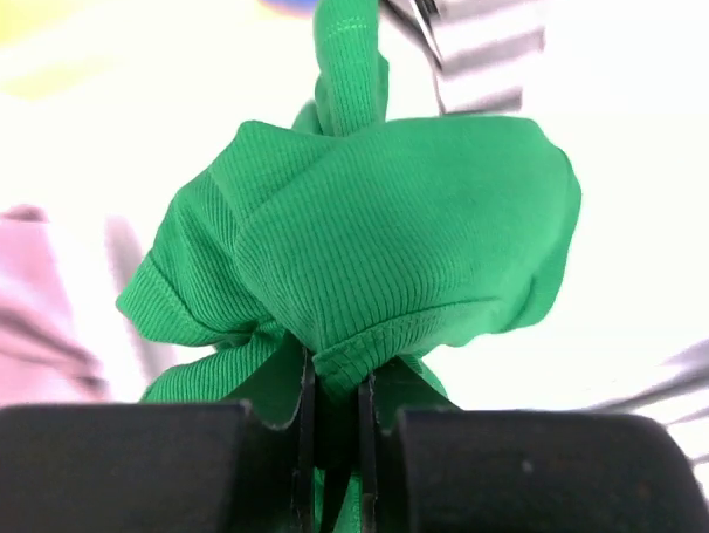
Q: How far into the scene is the spot at 524,514, counting from the camera? [m] No need to be exact. Number only.
A: 0.03
Q: I'd like the distance from the camera to the spot at 81,299. [m] No need to be exact. Number only.
A: 0.24
Q: Am I right that the spot at 8,225 is closer to the camera than the spot at 359,293, or not? Yes or no?
A: no
Q: From this vantage point, how far off is the spot at 606,5? [m] No need to be exact. Number only.
A: 0.36
